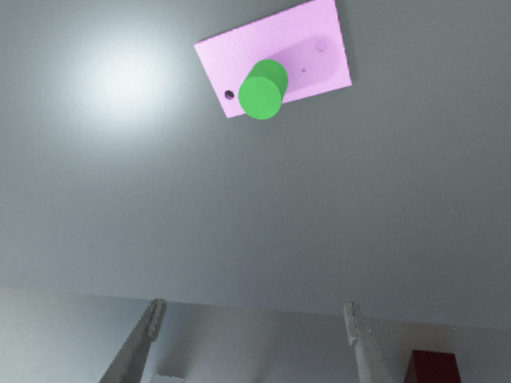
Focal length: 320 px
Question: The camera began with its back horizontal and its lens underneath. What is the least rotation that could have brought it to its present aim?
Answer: ~42 deg

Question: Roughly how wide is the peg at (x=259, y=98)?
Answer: ~4 centimeters

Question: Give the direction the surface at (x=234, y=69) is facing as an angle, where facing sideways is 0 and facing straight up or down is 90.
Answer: ~90 deg

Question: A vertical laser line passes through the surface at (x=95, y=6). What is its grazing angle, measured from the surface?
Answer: ~90 deg

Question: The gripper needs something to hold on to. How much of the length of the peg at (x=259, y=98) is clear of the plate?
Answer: ~5 centimeters

